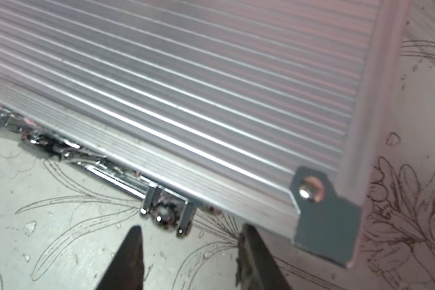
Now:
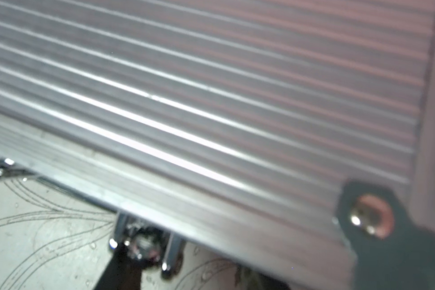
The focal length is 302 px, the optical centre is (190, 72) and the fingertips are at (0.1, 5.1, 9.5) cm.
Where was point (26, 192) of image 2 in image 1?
[66, 180]
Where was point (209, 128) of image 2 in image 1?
[215, 130]
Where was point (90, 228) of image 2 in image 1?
[116, 211]
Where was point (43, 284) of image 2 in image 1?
[76, 254]
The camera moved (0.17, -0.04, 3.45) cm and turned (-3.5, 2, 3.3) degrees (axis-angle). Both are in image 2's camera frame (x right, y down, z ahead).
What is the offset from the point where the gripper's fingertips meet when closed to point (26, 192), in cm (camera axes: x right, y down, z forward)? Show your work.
Same point in image 1: (66, 180)
Lens distortion: small
Without the rotation = (66, 180) rotated by (3.5, -2, -3.3) degrees = (62, 168)
Disparity in x = 62 - 26 = 36 px
Pixels from centre = 62 - 190 = -128 px
Depth = (focal length * move right - pixels from centre * move ahead) / disparity = (302 * 0.17 - (-128) * 3.45) / 36 = (51.34 - (-441.6)) / 36 = 492.94 / 36 = 13.7 cm
Right of the camera ~ -7.4 cm
Down from the camera ~ 5.1 cm
Offset = (right, down, depth) - fingertips = (-7.4, 5.1, 13.7) - (0.1, 5.1, 9.5) = (-7.5, 0.0, 4.2) cm
Would the fingertips close on that exact spot? no
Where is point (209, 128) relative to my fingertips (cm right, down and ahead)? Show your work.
Same point in image 1: (215, 130)
Lens distortion: small, but non-square pixels can throw off triangulation
Depth by eye ~ 6.1 cm
Right of the camera = (x - centre x) * depth / focal length = (209 - 190) * 6.1 / 302 = 0.4 cm
Down from the camera = (y - centre y) * depth / focal length = (128 - 72) * 6.1 / 302 = 1.1 cm
Offset = (right, down, depth) - fingertips = (0.4, 1.1, 6.1) - (0.1, 5.1, 9.5) = (0.3, -4.0, -3.4) cm
Would the fingertips close on that exact spot? no
